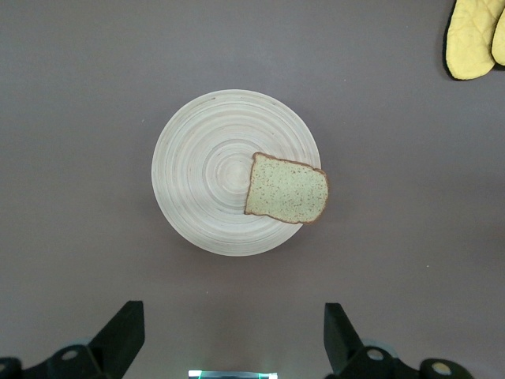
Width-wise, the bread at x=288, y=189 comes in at 0.138 m.
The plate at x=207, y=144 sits 0.553 m from the camera.
